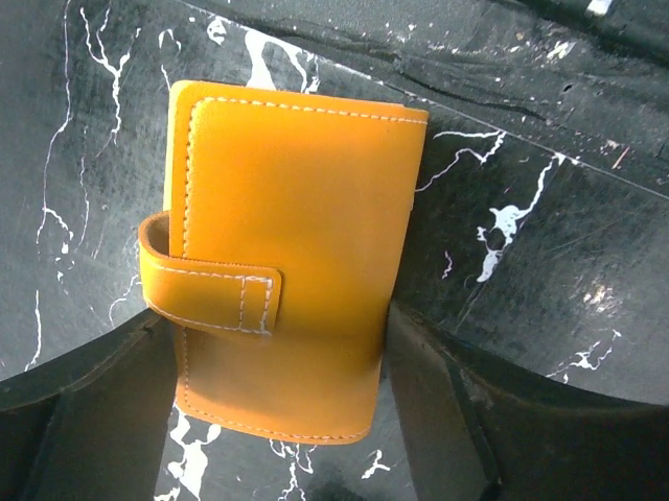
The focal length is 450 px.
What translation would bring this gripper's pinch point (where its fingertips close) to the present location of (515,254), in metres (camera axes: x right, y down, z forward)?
(0.074, -0.018, 0.000)

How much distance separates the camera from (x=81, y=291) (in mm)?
180

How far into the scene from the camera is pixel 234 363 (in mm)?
128

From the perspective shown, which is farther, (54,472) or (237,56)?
(237,56)

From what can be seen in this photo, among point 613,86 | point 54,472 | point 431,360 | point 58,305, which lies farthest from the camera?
point 58,305

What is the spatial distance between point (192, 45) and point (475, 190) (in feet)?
0.334

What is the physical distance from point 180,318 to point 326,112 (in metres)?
0.065

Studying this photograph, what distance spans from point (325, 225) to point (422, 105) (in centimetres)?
5.3

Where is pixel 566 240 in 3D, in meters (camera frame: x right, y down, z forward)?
(0.070, -0.003, 0.145)

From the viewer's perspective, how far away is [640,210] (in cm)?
13.9

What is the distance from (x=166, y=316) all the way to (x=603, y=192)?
0.426 feet

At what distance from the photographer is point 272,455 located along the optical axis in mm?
189

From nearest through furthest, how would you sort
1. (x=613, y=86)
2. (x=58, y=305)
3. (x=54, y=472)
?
(x=54, y=472)
(x=613, y=86)
(x=58, y=305)

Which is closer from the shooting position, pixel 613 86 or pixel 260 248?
pixel 260 248

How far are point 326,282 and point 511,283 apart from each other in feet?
0.217

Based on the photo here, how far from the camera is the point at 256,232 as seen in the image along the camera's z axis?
4.50 inches

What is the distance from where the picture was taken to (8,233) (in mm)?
178

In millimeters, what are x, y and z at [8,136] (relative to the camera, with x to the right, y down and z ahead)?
(-128, -45, 164)

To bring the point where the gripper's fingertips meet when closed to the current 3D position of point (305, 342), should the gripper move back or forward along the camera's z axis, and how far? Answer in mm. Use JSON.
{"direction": "back", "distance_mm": 21}

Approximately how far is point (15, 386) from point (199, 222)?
5.5cm

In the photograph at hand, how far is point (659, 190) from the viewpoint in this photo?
0.142 m

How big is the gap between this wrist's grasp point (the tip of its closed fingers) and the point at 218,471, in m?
0.100

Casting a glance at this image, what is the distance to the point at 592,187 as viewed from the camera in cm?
13.9

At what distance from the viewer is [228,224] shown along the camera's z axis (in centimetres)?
11.3

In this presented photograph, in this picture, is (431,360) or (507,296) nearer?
(431,360)

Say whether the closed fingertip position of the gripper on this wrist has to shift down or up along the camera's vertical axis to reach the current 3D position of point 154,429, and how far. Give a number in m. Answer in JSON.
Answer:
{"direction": "down", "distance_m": 0.026}

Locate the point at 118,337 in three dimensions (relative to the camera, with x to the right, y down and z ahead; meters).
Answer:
(-0.050, 0.020, 0.100)
